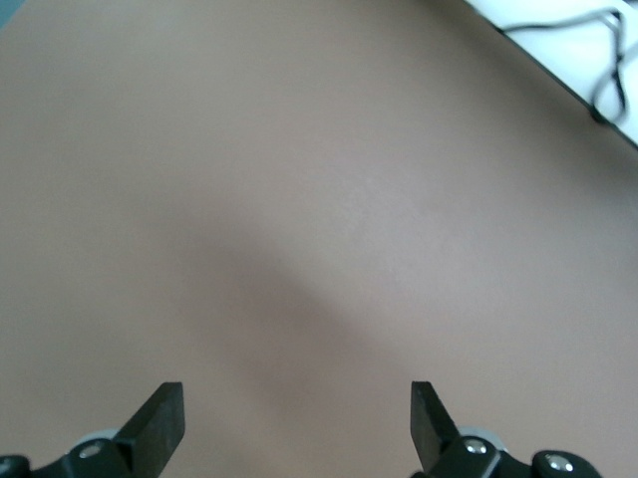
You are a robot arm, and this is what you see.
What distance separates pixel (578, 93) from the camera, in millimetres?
431 millimetres.
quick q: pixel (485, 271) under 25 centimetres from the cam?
No.
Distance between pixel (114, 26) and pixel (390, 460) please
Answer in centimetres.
61.3 centimetres.
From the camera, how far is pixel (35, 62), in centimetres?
47.5 centimetres.
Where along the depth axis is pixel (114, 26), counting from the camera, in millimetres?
470 millimetres.
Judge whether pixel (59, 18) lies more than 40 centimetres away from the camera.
Yes.
